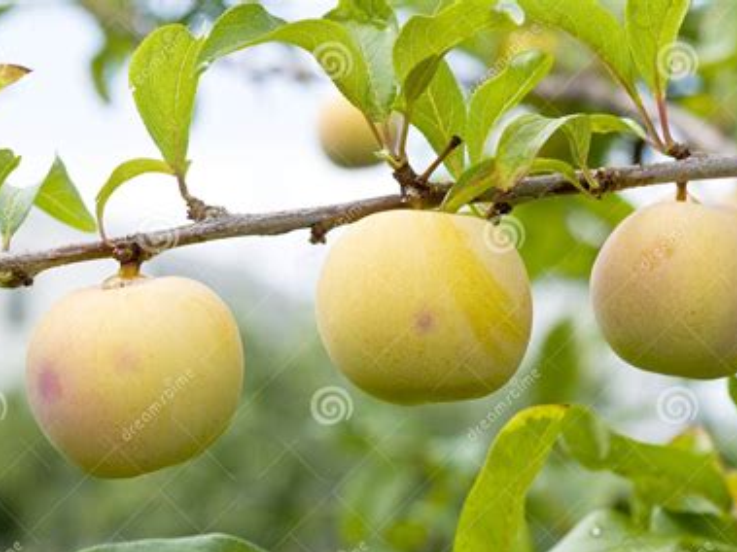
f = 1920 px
Prompt: So how far away from us is the ripening plum near [135, 374] in this picture in inches?
Response: 16.0 inches.

Prompt: How much is the distance from the ripening plum near [135, 374] to the surface at [683, 259] in inches?
Response: 4.7 inches.

Prompt: What's the straight distance from the surface at [631, 232] over to the surface at [154, 69] in inches?
Response: 4.3 inches.

